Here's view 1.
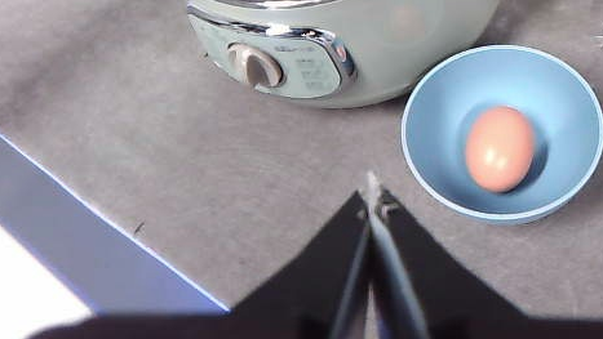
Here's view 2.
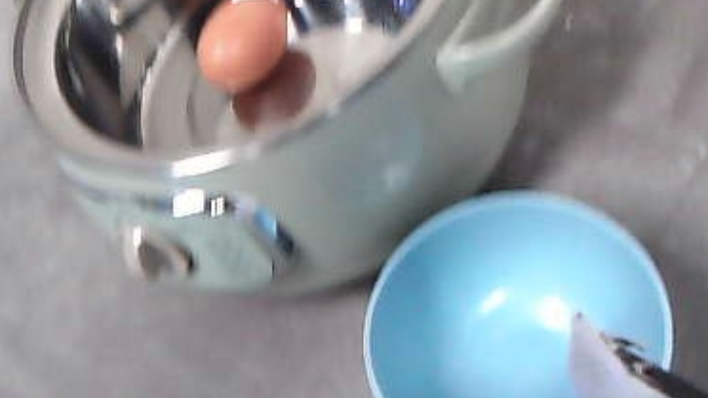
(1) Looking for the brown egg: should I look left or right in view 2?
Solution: left
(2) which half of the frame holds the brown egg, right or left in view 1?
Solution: right
